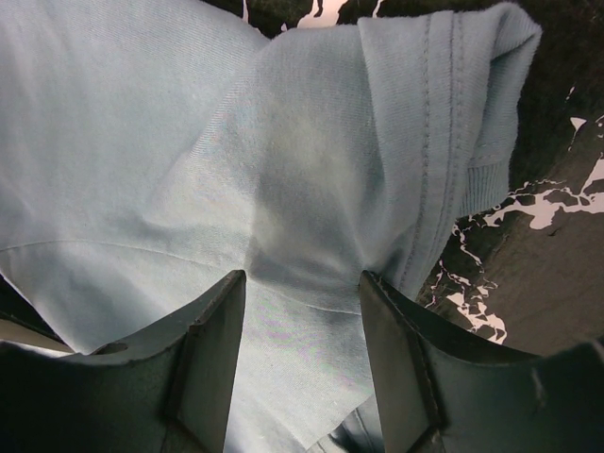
farther from viewpoint point <433, 377> vs point <274, 102>: Point <274, 102>
point <353, 130> depth (from camera): 112 mm
measured depth of point <276, 332>: 168 mm
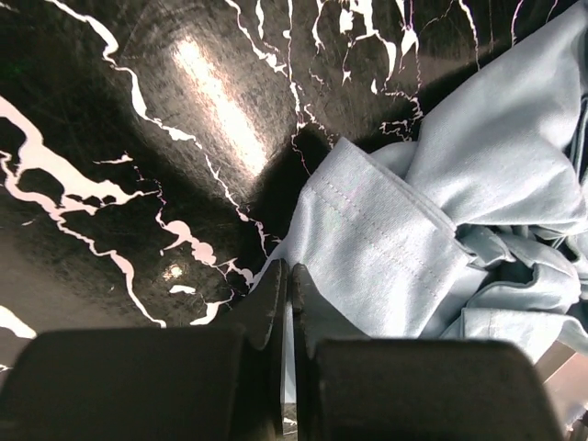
farther from viewpoint point <568, 396> vs point <192, 315>: Point <568, 396>
point <560, 395> depth (from camera): 565 mm
measured depth of point <199, 60>: 121 mm
